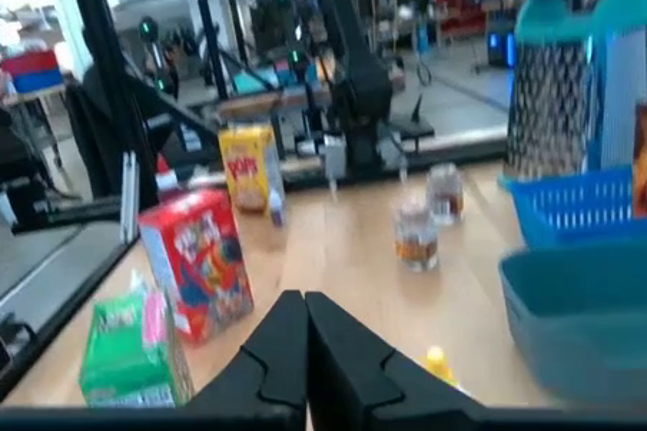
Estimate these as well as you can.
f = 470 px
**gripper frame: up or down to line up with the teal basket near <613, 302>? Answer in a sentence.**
Shift down.

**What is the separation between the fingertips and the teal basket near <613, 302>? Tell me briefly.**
Looks like 13.3 inches.

